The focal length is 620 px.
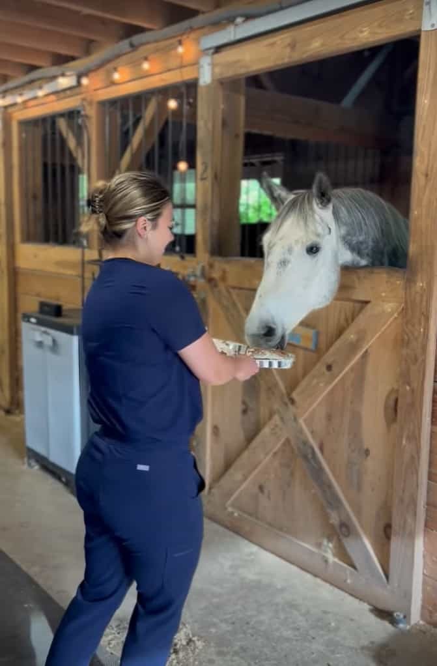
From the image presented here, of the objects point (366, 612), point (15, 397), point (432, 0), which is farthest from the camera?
point (15, 397)

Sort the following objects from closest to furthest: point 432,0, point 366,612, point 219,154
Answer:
point 432,0 < point 366,612 < point 219,154

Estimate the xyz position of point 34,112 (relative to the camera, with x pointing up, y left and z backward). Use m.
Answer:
(1.54, 1.28, -4.36)

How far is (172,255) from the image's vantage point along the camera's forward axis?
3.32 meters

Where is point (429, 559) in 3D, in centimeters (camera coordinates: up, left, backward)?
(-81, -76, -223)

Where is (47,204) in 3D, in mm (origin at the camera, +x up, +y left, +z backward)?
(999, 1332, -4871)

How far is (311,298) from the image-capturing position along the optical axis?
88.7 inches

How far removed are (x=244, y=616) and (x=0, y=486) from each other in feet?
5.79

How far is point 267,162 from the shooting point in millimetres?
6648

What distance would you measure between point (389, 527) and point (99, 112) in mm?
2866

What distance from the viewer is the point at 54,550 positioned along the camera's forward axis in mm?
2783

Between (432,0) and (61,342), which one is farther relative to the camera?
(61,342)

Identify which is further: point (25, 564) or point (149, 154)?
point (149, 154)

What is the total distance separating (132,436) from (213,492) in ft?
5.92

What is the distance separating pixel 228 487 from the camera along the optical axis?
10.1 ft

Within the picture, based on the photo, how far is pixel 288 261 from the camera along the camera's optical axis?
221 centimetres

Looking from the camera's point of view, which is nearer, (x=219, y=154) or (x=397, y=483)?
(x=397, y=483)

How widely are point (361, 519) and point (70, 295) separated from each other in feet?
8.20

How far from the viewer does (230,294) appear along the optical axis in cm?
295

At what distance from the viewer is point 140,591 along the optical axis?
1530mm

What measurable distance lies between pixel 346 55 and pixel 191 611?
15.6ft

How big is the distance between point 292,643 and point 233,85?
2.39 metres

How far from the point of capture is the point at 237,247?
3133 millimetres
